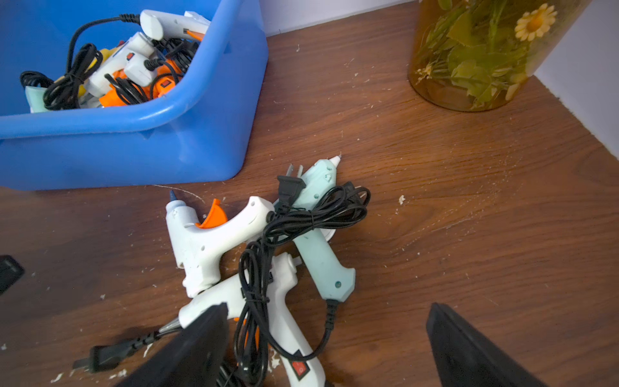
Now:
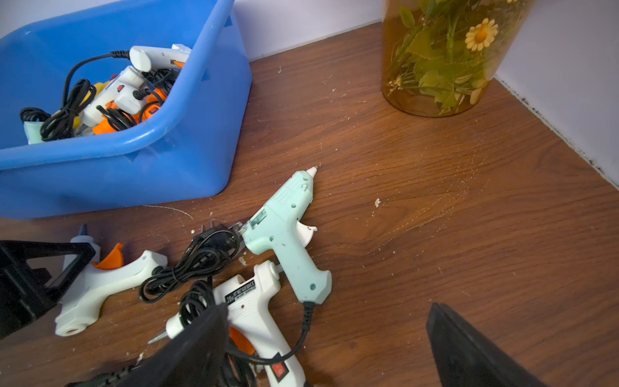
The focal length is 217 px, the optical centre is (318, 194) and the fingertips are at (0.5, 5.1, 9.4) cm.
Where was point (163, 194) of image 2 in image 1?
[175, 176]
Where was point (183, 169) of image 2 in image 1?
[199, 150]
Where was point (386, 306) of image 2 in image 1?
[409, 309]
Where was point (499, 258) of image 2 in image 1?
[531, 268]
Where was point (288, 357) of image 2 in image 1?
[311, 358]
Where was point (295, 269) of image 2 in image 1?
[319, 264]
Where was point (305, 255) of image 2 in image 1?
[329, 251]
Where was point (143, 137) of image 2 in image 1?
[161, 113]
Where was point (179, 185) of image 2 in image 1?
[194, 167]
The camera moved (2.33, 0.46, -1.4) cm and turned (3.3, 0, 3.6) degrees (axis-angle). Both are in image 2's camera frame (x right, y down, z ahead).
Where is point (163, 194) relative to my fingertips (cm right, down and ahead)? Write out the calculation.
In image 1: (175, 176)
Lens distortion: small
Without the rotation = (175, 176) rotated by (-3.3, 0, -3.6) degrees = (175, 198)
Shift in x = 175 − 163 = 12 px
Pixels from centre = 175 − 318 = -143 px
Depth = (focal length × move right − pixels from centre × move ahead) ÷ shift = (217 × 2.33 − (-143) × (-1.4)) ÷ 12 = (505.61 − 200.2) ÷ 12 = 305.41 ÷ 12 = 25.5 cm
Right of the camera ≈ -18.4 cm
Down from the camera ≈ 0.0 cm
From the fingertips = (right, down, depth) − fingertips = (-18.4, 0.0, 25.5) − (0.5, 5.1, 9.4) = (-18.9, -5.1, 16.1) cm
Between the fingers? no
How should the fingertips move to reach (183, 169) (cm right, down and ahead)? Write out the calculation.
In image 1: (199, 150)
Lens distortion: small
Without the rotation = (199, 150) rotated by (-3.3, 0, -3.6) degrees = (198, 170)
Shift in x = 198 − 183 = 15 px
Pixels from centre = 198 − 318 = -120 px
Depth = (focal length × move right − pixels from centre × move ahead) ÷ shift = (217 × 2.33 − (-120) × (-1.4)) ÷ 15 = (505.61 − 168) ÷ 15 = 337.61 ÷ 15 = 22.5 cm
Right of the camera = (x − centre x) × depth ÷ focal length = (183 − 318) × 22.5 ÷ 217 = -14.0 cm
Down from the camera = (y − centre y) × depth ÷ focal length = (169 − 194) × 22.5 ÷ 217 = -2.6 cm
From the fingertips = (right, down, depth) − fingertips = (-14.0, -2.6, 22.5) − (0.5, 5.1, 9.4) = (-14.5, -7.7, 13.1) cm
Between the fingers? no
